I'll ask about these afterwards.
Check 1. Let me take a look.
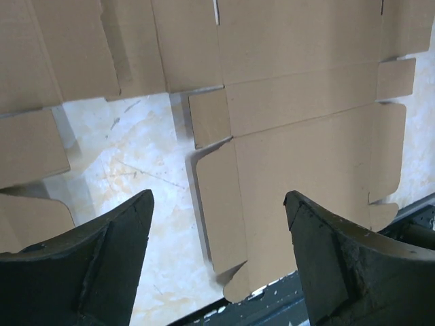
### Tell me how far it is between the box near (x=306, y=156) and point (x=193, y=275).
Approximately 221 millimeters

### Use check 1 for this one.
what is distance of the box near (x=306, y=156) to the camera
Approximately 372 millimeters

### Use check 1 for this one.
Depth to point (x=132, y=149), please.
Approximately 267 millimeters

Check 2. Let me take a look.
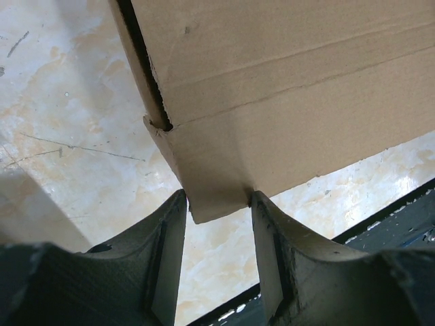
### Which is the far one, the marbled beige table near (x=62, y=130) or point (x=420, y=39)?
The marbled beige table near (x=62, y=130)

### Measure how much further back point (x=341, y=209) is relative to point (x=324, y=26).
Approximately 167 millimeters

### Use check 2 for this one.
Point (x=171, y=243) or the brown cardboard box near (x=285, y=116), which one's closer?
Point (x=171, y=243)

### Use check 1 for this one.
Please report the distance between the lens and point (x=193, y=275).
Approximately 339 millimeters

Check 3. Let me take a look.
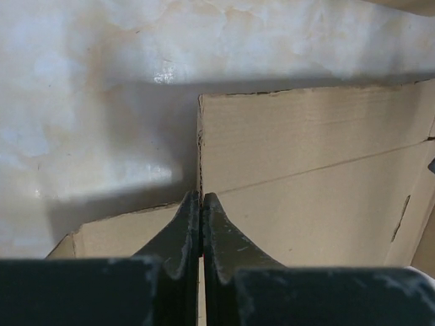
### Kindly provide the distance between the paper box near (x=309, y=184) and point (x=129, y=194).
Approximately 127 millimeters

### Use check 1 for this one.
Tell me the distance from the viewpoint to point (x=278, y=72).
Approximately 319 millimeters

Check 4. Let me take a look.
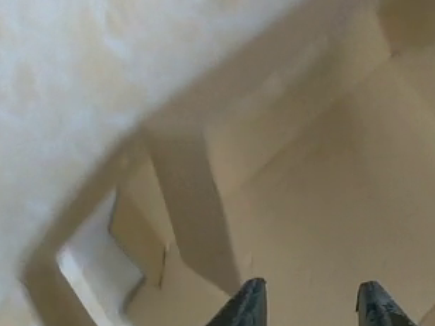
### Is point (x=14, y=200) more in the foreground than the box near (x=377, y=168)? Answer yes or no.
Yes

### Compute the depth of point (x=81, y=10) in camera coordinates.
Approximately 451 millimeters

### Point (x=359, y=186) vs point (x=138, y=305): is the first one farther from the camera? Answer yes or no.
Yes

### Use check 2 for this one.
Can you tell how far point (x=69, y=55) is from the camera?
Approximately 168 millimeters

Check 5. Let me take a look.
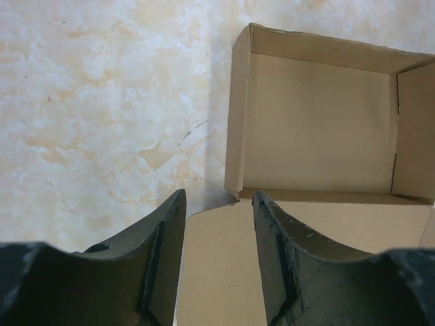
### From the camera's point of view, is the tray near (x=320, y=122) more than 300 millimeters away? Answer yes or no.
Yes

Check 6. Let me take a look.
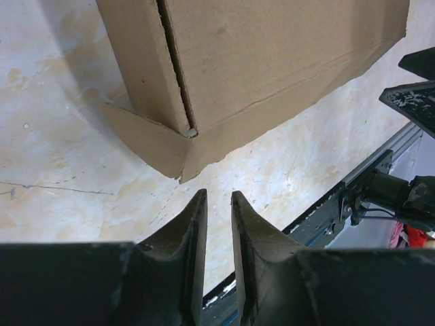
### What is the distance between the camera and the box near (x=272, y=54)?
Approximately 148 millimeters

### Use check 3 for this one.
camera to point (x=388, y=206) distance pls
Approximately 312 millimeters

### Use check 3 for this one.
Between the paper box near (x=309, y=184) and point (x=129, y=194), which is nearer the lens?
Point (x=129, y=194)

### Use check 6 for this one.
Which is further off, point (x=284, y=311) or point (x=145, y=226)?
Point (x=145, y=226)

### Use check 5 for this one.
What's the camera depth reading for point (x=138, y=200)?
Approximately 317 millimeters

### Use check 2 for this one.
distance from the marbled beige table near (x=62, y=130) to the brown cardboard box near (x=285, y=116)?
Approximately 148 millimeters

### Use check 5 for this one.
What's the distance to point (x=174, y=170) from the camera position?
Approximately 326 millimeters

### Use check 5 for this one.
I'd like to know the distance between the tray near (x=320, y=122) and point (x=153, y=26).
Approximately 249 millimeters

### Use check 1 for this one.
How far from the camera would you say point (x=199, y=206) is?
Approximately 319 millimeters

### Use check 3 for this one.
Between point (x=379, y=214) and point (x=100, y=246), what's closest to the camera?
Point (x=100, y=246)

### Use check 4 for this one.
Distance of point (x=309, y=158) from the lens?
Approximately 452 millimeters

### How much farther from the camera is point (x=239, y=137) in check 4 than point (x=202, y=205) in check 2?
291 millimeters

